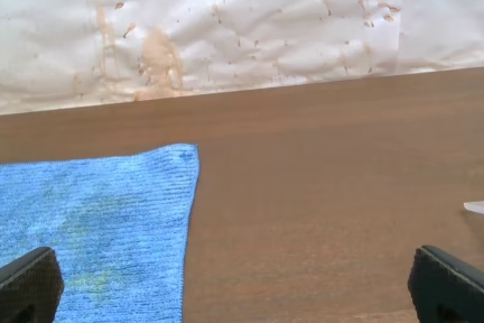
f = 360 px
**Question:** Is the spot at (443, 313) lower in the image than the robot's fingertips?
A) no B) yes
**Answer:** B

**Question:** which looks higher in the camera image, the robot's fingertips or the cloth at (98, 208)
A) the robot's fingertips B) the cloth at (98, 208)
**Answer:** B

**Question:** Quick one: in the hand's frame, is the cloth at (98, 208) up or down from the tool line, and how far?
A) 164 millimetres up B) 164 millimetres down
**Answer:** B

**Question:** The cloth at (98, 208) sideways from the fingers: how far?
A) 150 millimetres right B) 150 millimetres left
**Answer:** B

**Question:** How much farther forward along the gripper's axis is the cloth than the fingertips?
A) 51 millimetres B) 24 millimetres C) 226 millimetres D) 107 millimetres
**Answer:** C

